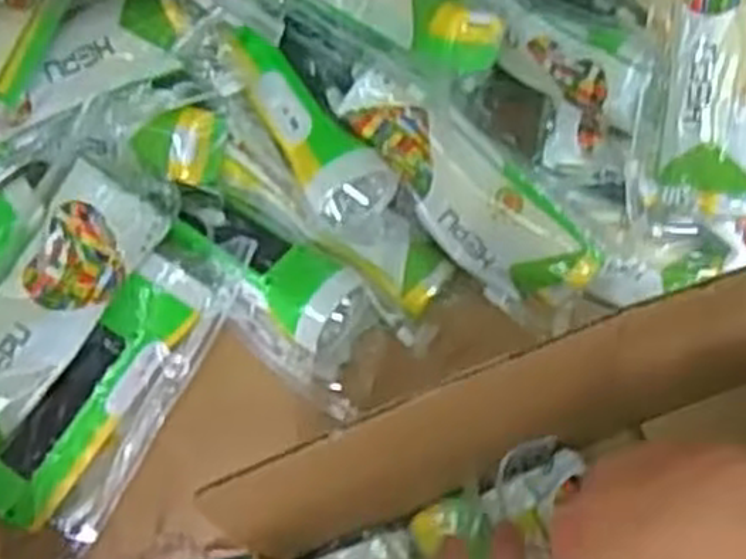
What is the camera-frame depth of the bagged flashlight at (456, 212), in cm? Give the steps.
Edges: (355, 76), (588, 318)
Physical span parallel to the image plane ≈ 19.0 cm
Span in pixels = √((588 - 355)² + (318 - 76)²) = 336 px
Focal length ≈ 1040 px
Distance from the camera = focal length · physical span / span in pixels = 1040 · 19.0 / 336 = 58.8 cm
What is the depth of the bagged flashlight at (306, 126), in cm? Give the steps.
Edges: (224, 42), (385, 212)
Physical span parallel to the image plane ≈ 13.4 cm
Span in pixels = √((385 - 224)² + (212 - 42)²) = 234 px
Distance from the camera = focal length · physical span / span in pixels = 1040 · 13.4 / 234 = 59.6 cm
